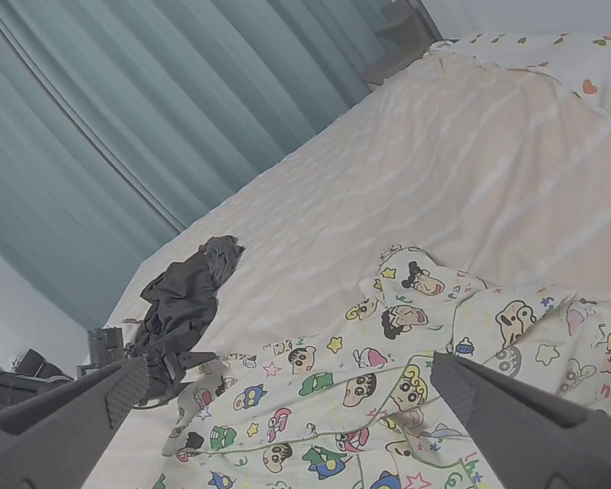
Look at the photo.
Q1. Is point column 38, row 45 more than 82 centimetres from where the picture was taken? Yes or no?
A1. yes

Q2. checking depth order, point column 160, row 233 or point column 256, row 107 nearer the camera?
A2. point column 256, row 107

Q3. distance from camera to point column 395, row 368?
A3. around 32 centimetres

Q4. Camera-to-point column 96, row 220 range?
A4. around 173 centimetres

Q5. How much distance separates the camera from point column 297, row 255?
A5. around 65 centimetres

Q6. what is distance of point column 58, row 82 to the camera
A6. around 121 centimetres

